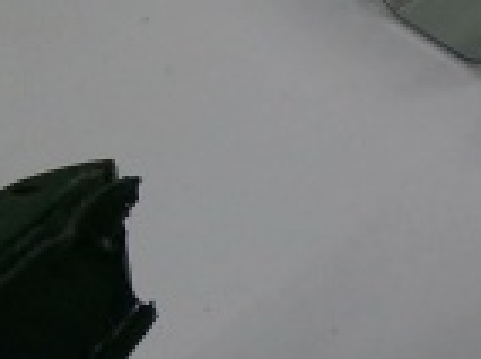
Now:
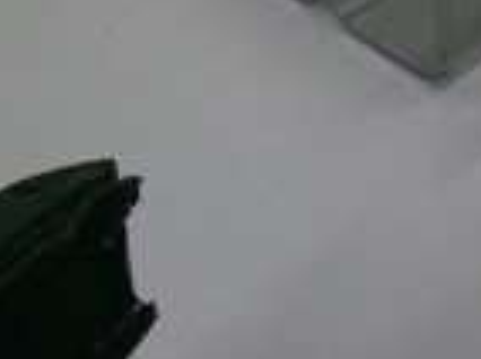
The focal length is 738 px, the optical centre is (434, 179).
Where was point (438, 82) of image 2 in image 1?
out of view
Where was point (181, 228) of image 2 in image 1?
[239, 194]
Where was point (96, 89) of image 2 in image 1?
[155, 66]
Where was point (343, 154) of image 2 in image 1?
[393, 130]
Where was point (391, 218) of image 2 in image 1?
[438, 190]
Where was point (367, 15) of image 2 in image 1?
[417, 2]
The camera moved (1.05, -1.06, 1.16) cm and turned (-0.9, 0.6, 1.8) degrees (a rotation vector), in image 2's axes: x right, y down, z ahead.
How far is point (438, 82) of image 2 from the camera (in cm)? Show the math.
Same point in image 1: out of view, so can't triangulate
Depth ~ 22.6 cm
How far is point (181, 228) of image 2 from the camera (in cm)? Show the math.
Same point in image 1: (239, 194)
Lens distortion: small
Without the rotation = (239, 194) rotated by (0.9, -0.6, -1.8) degrees = (231, 189)
Parallax in x = 231 - 181 = 50 px
Pixels from centre = 231 - 434 = -203 px
Depth = (focal length * move right - pixels from centre * move ahead) / parallax = (738 * 1.05 - (-203) * 1.16) / 50 = (774.9 - (-235.48)) / 50 = 1010.38 / 50 = 20.2 cm
